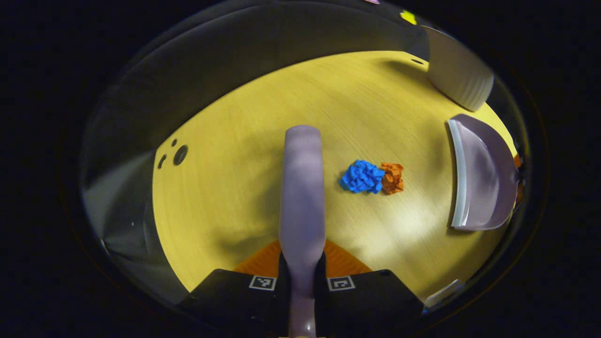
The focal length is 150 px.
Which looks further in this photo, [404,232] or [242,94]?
[242,94]

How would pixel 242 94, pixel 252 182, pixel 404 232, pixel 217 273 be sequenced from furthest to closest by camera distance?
pixel 242 94 > pixel 252 182 > pixel 404 232 > pixel 217 273

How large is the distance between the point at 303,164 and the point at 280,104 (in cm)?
18.5

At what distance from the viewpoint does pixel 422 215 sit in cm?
13.4

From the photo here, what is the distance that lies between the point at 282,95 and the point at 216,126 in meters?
0.150

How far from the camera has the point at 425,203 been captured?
0.139m

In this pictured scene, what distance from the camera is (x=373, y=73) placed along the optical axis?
0.246 meters

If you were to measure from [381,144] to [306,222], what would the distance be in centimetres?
15.4

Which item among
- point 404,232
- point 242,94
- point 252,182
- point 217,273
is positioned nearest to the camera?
point 217,273

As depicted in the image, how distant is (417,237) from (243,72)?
1.554 ft

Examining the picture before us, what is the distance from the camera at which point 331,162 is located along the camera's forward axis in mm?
183

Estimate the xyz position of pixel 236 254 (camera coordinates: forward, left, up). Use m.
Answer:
(0.158, 0.084, -0.123)

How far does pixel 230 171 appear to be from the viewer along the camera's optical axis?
207mm

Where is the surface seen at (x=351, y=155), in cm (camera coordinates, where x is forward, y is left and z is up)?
(18.2, -6.5, 2.4)

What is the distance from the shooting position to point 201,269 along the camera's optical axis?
0.498ft

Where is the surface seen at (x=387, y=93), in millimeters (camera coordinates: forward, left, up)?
(214, -167, 170)

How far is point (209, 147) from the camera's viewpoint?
0.780 ft

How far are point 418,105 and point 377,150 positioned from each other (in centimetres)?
16.4

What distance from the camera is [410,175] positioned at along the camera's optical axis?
15.6cm

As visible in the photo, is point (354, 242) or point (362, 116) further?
point (362, 116)

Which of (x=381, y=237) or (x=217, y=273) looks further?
(x=381, y=237)

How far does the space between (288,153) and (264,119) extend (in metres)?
0.145

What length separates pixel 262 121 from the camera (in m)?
0.234
